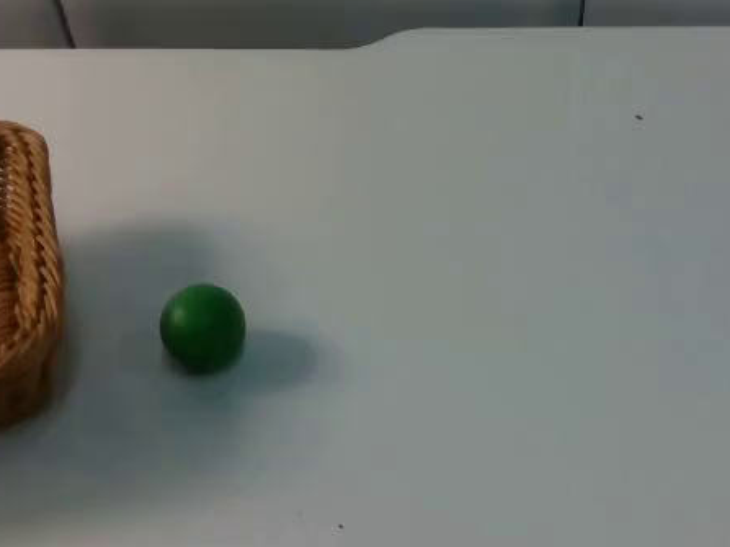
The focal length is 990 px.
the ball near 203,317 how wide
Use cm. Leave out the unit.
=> 4.3
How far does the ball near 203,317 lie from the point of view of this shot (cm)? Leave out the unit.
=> 50.6
